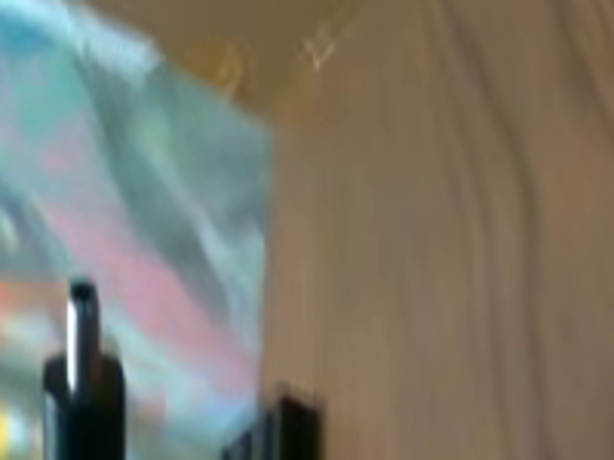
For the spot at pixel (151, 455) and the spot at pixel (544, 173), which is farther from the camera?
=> The spot at pixel (151, 455)
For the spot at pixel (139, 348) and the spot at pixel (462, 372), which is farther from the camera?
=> The spot at pixel (139, 348)
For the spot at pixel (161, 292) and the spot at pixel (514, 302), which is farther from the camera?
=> The spot at pixel (161, 292)
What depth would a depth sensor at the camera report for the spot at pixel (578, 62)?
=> 18.1in
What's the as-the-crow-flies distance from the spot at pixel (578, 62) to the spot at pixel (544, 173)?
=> 2.1in
